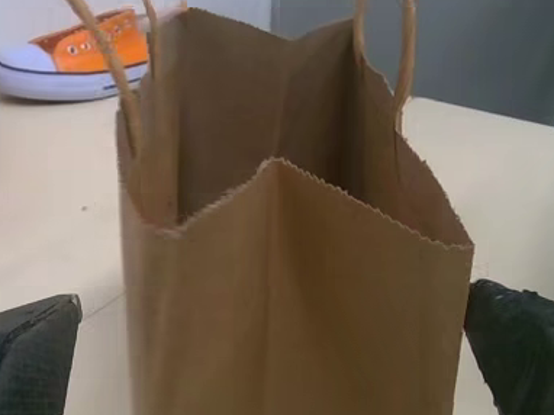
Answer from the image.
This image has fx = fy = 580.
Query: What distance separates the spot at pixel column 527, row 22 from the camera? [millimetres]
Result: 986
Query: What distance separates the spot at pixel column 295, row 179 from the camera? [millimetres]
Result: 112
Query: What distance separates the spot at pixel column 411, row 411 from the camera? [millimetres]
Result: 107
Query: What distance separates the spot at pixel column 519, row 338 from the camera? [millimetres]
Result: 84
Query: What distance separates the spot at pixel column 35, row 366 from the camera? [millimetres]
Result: 74
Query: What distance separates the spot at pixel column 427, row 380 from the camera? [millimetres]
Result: 103
